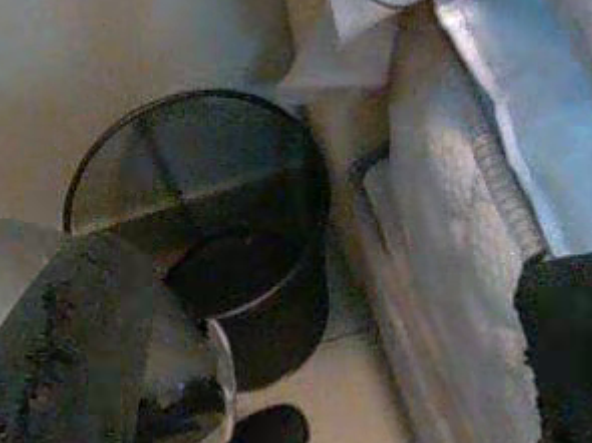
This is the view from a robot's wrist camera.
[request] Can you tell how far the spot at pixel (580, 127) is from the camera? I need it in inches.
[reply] 14.0 in
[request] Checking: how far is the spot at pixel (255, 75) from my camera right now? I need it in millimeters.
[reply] 797 mm
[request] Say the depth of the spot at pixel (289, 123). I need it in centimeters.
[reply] 82.2 cm
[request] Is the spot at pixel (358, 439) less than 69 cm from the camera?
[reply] No
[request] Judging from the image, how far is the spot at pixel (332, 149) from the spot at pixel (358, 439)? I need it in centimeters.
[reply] 32.4 cm
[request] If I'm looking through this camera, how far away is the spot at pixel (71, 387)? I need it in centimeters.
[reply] 7.2 cm
